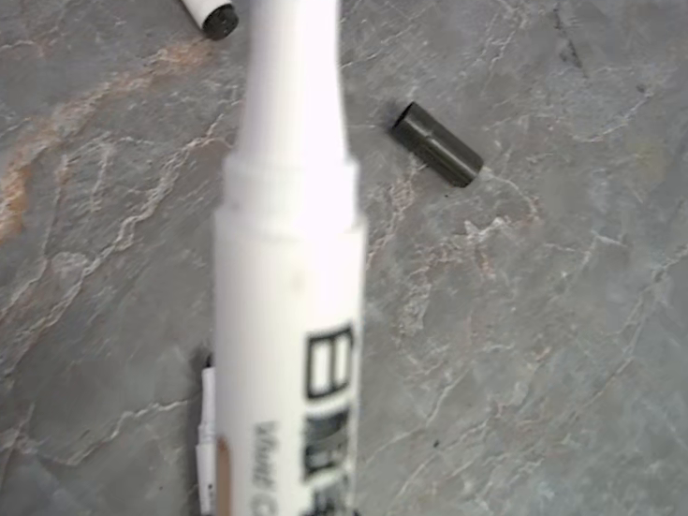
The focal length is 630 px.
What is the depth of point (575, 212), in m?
0.255
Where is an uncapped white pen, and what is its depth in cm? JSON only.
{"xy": [285, 322], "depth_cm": 5.3}
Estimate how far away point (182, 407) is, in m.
0.185
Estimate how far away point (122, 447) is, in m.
0.177
